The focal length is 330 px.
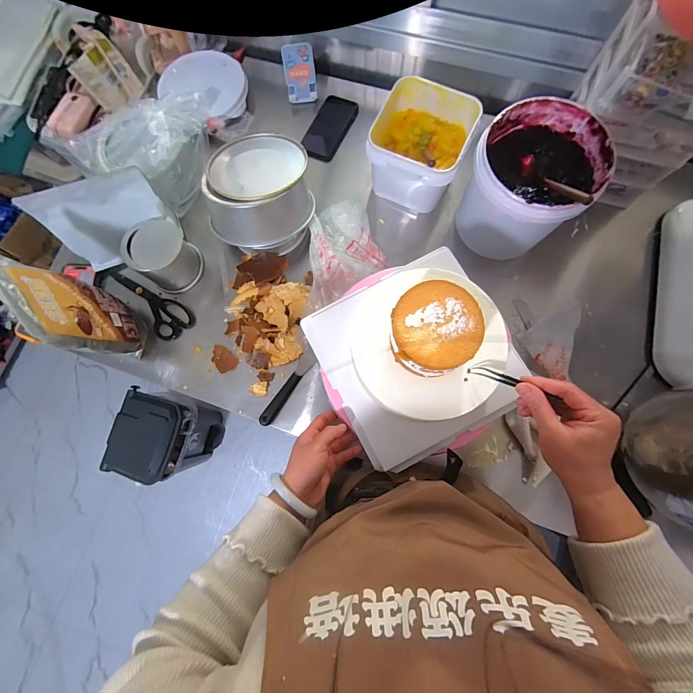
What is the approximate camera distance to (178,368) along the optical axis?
2.163 ft

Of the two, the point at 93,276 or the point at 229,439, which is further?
the point at 229,439

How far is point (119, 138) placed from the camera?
67.1 cm

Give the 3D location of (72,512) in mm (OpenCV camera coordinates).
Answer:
(-1063, 645, 1287)

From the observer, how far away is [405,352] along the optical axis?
0.35m

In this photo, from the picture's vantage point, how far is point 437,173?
23.05 inches

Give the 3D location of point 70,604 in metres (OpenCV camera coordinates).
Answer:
(-1.025, 0.958, 1.232)

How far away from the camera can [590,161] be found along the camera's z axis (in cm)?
54.4

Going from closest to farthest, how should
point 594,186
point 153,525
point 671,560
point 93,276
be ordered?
point 671,560
point 594,186
point 93,276
point 153,525

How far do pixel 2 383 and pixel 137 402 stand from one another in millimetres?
841

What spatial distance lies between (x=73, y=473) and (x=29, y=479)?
0.18 meters

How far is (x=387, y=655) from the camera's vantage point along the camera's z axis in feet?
0.72

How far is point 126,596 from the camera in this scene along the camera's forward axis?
1239 millimetres

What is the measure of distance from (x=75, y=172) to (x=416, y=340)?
120.4cm

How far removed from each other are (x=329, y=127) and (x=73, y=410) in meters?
1.47

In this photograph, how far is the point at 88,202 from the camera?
0.57 m

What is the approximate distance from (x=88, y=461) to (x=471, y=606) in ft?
5.17

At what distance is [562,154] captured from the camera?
1.843 ft

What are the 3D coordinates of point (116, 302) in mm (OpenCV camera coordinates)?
(-422, -81, 607)

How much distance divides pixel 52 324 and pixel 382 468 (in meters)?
0.51

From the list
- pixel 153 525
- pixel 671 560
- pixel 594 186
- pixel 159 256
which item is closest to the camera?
pixel 671 560

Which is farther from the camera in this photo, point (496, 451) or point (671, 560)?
point (496, 451)

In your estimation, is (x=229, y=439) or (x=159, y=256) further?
(x=229, y=439)
